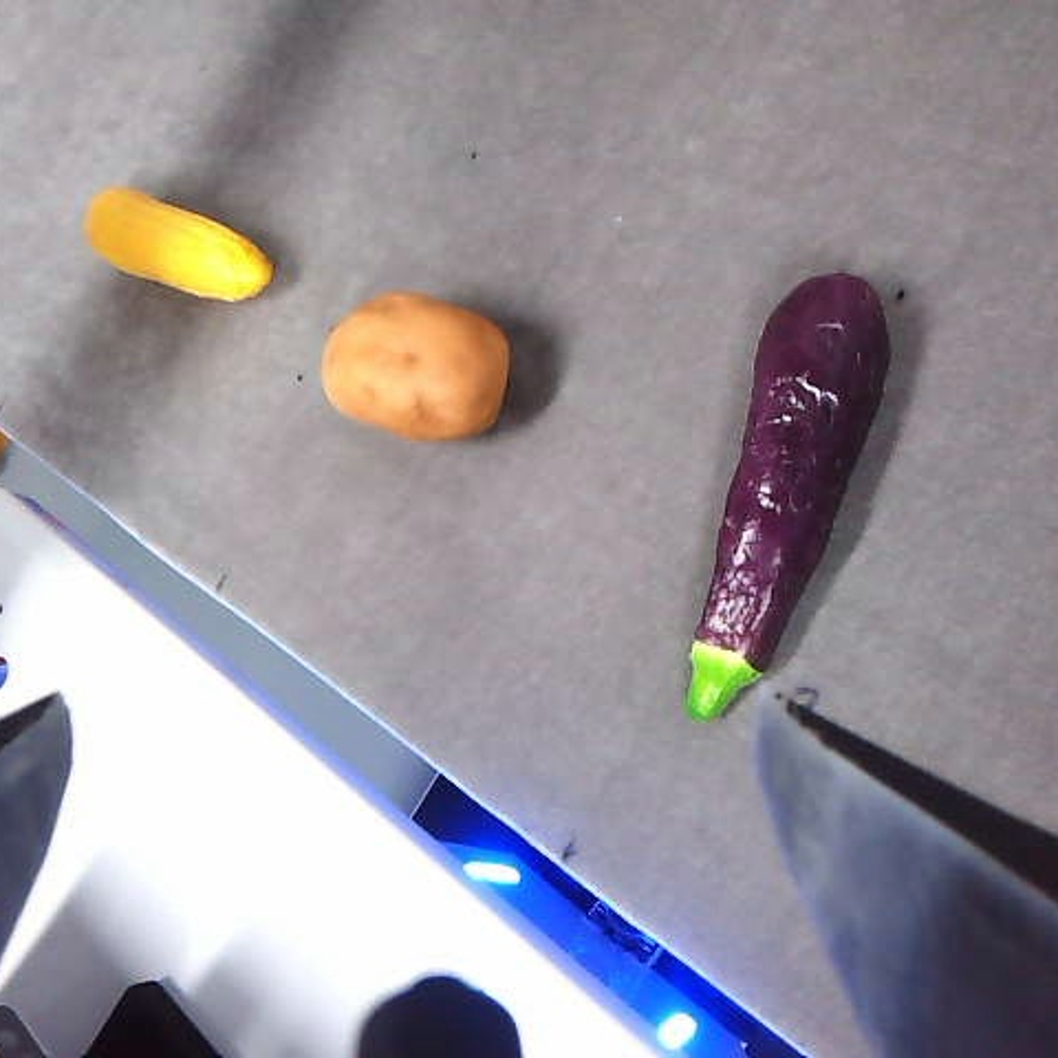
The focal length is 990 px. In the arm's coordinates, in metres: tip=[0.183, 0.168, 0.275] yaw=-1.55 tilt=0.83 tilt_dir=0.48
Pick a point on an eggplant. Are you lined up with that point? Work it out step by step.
Eggplant: pixel (823, 347)
Going straight down, the gripper lands at: (741, 828)
Gap right in the image ≈ 0.051 m
Gap up in the image ≈ 0.158 m
Image right, in the arm's axes = (cos(yaw), sin(yaw)) = (cos(-1.55), sin(-1.55)) = (0.021, -1.000)
Image up, in the arm's axes = (-sin(yaw), cos(yaw)) = (1.000, 0.021)
Move = gap right · image right + gap up · image up = 0.051 · (0.021, -1.000) + 0.158 · (1.000, 0.021) = (0.159, -0.048) m
New position = tip + move = (0.183, 0.168) + (0.159, -0.048) = (0.342, 0.120) m
Distance to move = √(0.159² + (-0.048)²) = 0.166 m
Lined up (within 0.02 m)? 0.166 ≥ 0.02, so no
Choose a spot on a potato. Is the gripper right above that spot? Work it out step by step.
Potato: pixel (413, 364)
Going straight down, the gripper lands at: (741, 828)
Gap right in the image ≈ -0.104 m
Gap up in the image ≈ 0.182 m
Image right, in the arm's axes = (cos(yaw), sin(yaw)) = (cos(-1.55), sin(-1.55)) = (0.021, -1.000)
Image up, in the arm's axes = (-sin(yaw), cos(yaw)) = (1.000, 0.021)
Move = gap right · image right + gap up · image up = -0.104 · (0.021, -1.000) + 0.182 · (1.000, 0.021) = (0.180, 0.108) m
New position = tip + move = (0.183, 0.168) + (0.180, 0.108) = (0.363, 0.276) m
Distance to move = √(0.180² + 0.108²) = 0.210 m
Lined up (within 0.02 m)? 0.210 ≥ 0.02, so no
